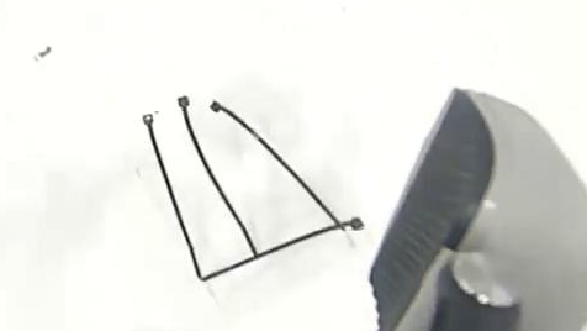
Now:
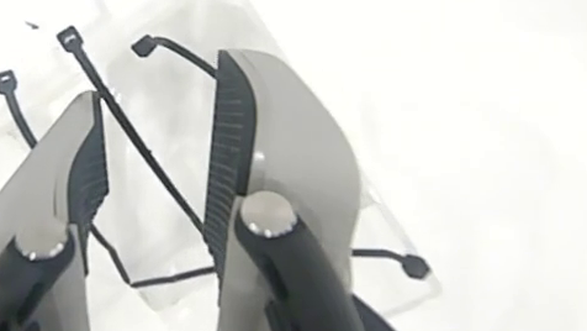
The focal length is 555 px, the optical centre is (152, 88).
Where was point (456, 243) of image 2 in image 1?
hidden
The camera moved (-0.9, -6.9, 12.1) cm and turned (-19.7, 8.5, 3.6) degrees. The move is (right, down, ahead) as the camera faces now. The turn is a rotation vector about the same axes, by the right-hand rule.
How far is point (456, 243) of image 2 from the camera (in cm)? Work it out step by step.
In image 1: hidden, so can't triangulate
Depth by eye ≈ 17.1 cm
